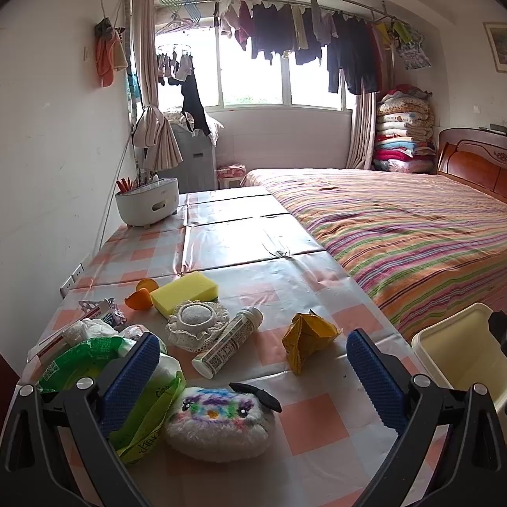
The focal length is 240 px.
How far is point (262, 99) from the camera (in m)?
2.254
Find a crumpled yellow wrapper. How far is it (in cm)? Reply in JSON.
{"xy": [306, 337], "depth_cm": 23.6}
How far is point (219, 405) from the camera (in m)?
0.166
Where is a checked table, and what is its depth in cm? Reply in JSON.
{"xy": [238, 242], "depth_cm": 54.0}
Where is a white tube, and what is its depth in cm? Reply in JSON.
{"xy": [228, 341], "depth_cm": 25.5}
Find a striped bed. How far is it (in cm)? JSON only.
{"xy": [409, 226], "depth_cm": 55.3}
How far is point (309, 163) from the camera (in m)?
2.660
